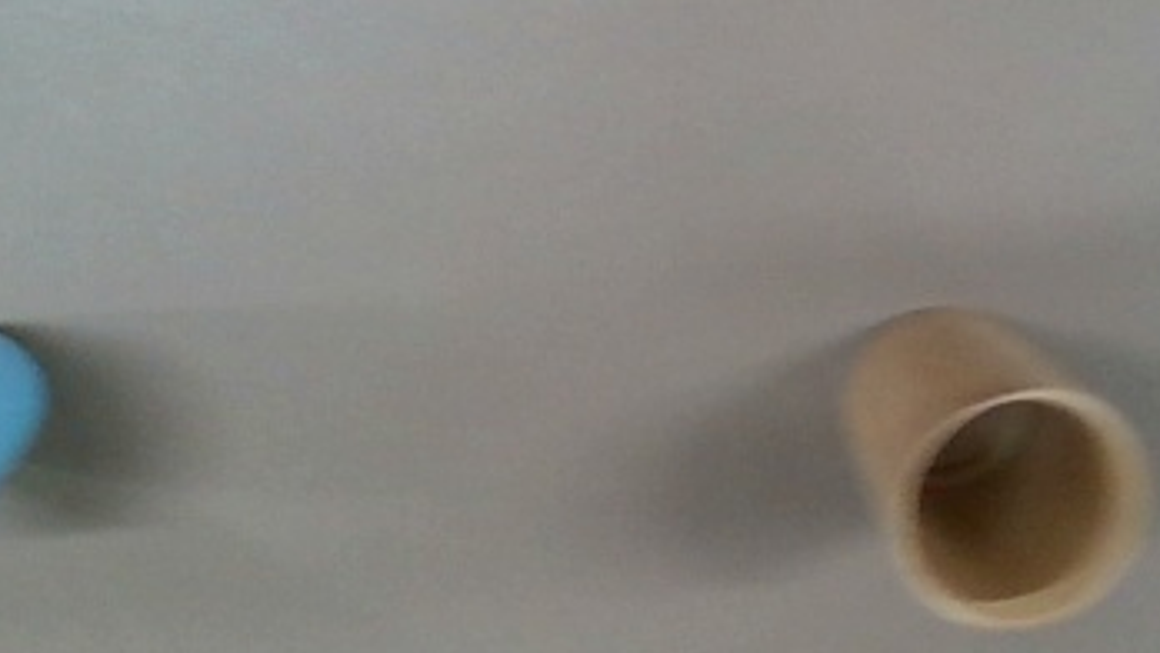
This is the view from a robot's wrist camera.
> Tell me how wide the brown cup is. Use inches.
3.3
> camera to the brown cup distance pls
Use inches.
20.3
